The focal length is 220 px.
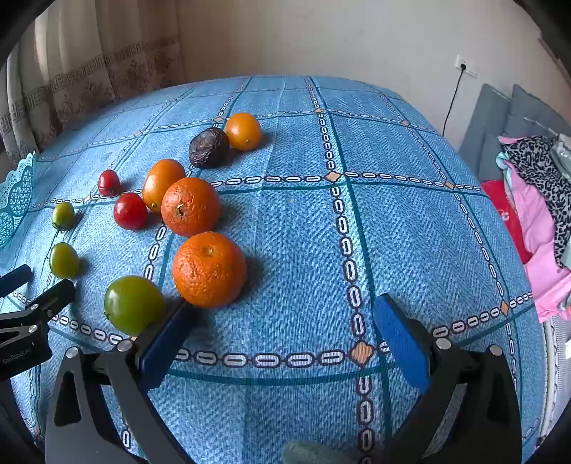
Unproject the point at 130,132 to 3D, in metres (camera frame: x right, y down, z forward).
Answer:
(-0.230, -0.155, 0.245)

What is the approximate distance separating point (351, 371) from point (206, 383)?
0.235ft

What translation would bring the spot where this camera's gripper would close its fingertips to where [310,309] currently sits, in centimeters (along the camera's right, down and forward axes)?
(1.3, 0.2, -2.0)

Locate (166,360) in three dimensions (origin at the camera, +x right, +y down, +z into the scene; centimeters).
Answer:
(-4.9, 5.2, 7.1)

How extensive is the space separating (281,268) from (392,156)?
0.526 ft

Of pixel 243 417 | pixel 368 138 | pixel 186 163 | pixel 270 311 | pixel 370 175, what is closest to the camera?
pixel 243 417

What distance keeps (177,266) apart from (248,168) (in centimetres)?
10.9

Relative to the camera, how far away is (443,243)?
5.00 inches

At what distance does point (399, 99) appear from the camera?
0.316m

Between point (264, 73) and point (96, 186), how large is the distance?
3.360 feet

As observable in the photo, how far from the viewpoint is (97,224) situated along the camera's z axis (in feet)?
0.477

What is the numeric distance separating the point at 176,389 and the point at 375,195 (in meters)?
0.180

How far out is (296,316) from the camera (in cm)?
10.7

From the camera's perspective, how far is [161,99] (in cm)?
32.8

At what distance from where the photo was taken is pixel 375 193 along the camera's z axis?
154 millimetres

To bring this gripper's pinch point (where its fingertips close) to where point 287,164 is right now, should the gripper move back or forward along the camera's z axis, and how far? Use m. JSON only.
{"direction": "forward", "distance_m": 0.050}

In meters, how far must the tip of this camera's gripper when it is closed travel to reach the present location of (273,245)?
0.032

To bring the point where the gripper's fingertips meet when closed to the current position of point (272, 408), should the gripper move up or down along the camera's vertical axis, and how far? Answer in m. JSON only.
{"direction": "down", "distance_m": 0.044}

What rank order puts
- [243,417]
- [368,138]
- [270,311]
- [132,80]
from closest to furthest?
1. [243,417]
2. [270,311]
3. [368,138]
4. [132,80]

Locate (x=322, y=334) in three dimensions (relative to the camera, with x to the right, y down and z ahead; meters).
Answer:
(0.019, 0.049, 0.101)

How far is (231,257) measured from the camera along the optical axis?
0.102m

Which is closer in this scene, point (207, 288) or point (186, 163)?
point (207, 288)

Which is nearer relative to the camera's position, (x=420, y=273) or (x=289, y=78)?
(x=420, y=273)

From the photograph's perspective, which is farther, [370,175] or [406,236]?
[370,175]

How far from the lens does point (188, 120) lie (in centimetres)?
24.8

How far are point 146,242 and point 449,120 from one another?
4.989 feet

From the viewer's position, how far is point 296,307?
0.110 metres
